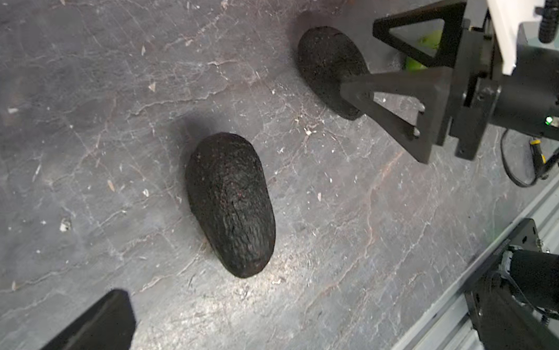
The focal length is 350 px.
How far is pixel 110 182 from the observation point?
9.29 inches

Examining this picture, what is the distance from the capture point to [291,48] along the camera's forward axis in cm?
30.9

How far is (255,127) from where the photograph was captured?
0.29 meters

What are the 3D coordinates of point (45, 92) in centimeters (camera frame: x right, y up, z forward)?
(-14.0, 4.8, 21.6)

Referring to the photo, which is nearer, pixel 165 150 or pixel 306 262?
pixel 165 150

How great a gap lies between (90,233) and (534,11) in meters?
0.29

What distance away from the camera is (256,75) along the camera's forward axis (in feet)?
0.95

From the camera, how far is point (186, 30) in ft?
0.85

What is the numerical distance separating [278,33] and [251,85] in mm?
55

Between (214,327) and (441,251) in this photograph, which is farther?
(441,251)

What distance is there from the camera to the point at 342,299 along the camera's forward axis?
13.25 inches

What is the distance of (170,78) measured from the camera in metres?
0.25

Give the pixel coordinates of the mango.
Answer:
(431,41)

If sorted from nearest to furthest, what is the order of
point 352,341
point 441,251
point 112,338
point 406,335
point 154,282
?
point 112,338, point 154,282, point 352,341, point 406,335, point 441,251

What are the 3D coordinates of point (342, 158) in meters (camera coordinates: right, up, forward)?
(0.062, 0.016, 0.340)

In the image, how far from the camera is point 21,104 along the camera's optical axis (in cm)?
21.1

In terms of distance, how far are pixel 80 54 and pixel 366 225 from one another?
276 millimetres

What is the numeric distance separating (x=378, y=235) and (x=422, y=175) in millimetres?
94
